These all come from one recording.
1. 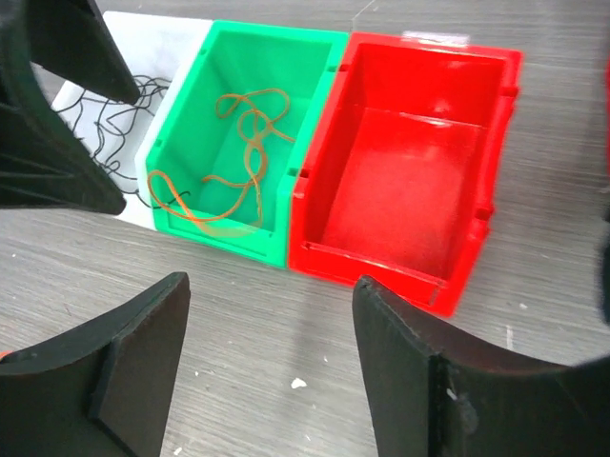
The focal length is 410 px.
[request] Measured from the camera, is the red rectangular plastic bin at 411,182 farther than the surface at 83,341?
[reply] yep
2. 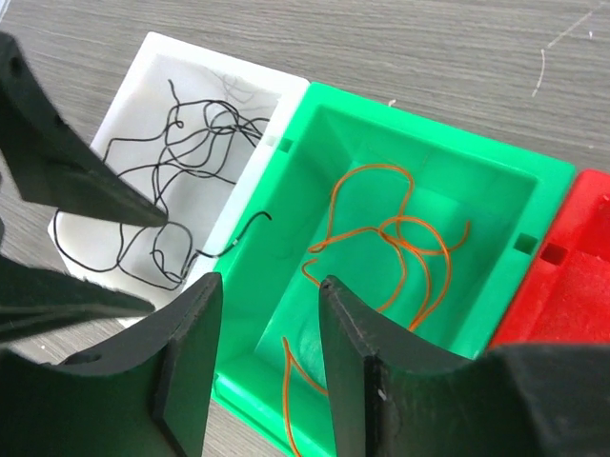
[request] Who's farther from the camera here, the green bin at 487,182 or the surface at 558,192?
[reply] the green bin at 487,182
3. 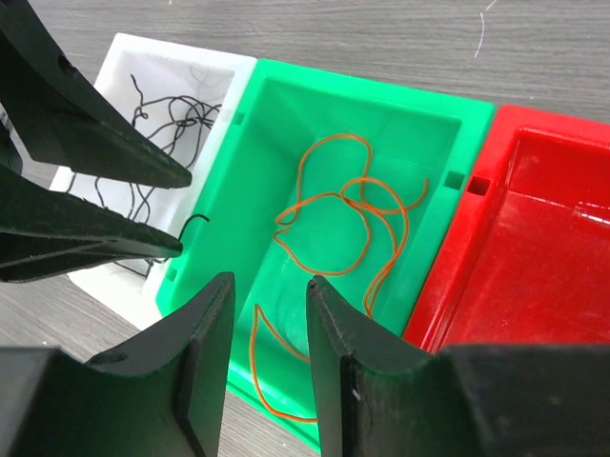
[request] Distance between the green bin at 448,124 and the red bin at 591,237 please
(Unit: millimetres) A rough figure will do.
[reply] 99 millimeters
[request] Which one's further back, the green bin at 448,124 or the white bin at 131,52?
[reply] the white bin
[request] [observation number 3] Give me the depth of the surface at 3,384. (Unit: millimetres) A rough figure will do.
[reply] 31 millimeters
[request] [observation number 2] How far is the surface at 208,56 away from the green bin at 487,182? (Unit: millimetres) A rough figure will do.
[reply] 165 millimeters
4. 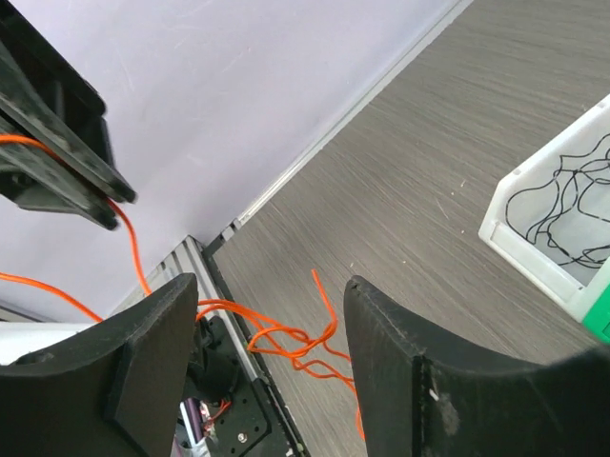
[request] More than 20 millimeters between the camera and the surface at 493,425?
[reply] yep
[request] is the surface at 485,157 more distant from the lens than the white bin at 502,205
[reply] yep
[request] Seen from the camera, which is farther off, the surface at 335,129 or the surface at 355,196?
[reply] the surface at 335,129
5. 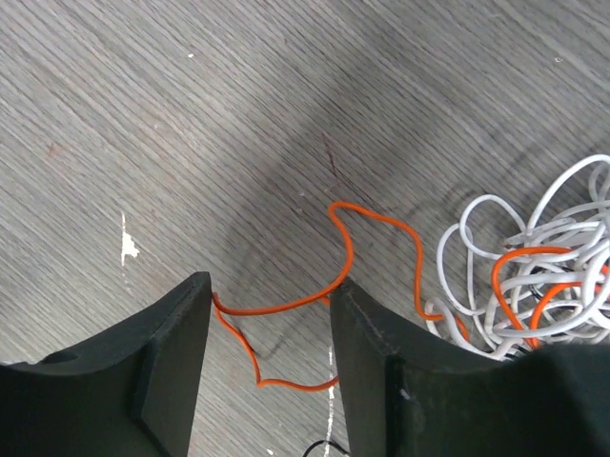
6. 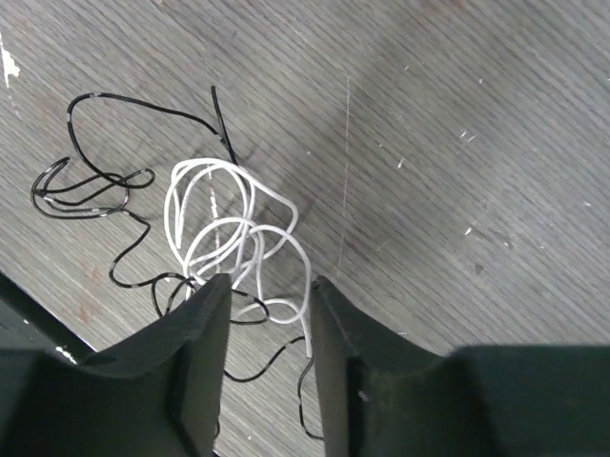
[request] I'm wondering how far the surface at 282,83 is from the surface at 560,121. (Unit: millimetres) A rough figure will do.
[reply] 91 millimeters
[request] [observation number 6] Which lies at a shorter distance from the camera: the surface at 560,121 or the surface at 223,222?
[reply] the surface at 560,121
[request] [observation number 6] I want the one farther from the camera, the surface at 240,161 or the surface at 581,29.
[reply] the surface at 240,161
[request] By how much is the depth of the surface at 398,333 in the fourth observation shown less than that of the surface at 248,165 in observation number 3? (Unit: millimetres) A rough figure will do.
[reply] 134 millimeters
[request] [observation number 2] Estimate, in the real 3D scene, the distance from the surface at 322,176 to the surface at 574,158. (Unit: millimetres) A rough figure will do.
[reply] 137 millimeters
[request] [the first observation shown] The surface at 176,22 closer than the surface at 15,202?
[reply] nope
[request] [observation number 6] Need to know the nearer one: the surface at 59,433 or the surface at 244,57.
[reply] the surface at 59,433
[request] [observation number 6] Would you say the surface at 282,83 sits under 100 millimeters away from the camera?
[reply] nope
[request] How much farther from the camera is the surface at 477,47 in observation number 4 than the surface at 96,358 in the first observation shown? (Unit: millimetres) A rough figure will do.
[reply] 537 millimeters
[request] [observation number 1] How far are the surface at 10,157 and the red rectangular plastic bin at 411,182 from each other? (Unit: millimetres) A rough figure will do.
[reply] 280 millimeters
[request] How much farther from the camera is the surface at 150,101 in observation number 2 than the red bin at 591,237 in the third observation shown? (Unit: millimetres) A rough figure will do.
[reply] 45 millimeters
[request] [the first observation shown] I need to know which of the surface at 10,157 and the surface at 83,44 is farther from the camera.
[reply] the surface at 83,44
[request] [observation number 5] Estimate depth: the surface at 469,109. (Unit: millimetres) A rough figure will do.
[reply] 150 millimeters
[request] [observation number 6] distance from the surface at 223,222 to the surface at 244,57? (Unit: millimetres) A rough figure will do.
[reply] 64 millimeters
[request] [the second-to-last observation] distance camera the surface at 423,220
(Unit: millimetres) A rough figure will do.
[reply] 159 millimeters
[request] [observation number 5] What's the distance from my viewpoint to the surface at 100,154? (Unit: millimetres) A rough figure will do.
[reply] 167 millimeters
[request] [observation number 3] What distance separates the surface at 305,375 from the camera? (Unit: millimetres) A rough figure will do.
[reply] 241 millimeters
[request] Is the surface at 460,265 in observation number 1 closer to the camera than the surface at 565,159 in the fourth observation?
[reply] yep
